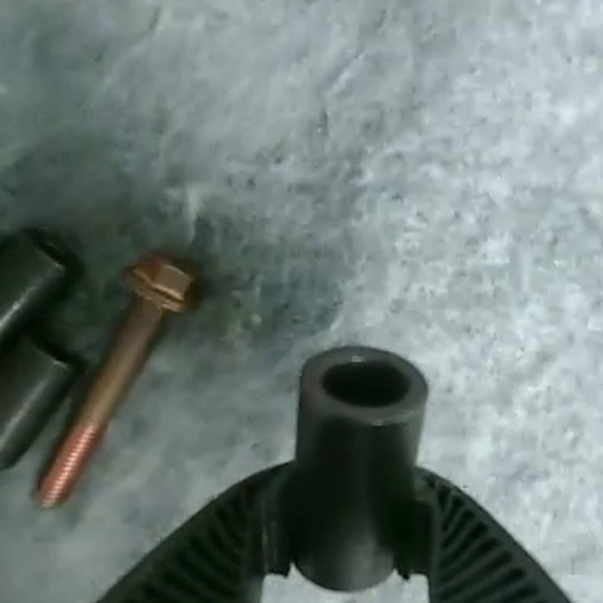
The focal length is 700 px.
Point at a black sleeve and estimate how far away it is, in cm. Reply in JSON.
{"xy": [361, 429], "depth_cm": 10.3}
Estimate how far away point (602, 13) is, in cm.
16.9
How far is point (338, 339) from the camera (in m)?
0.18
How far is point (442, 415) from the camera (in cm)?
17.9
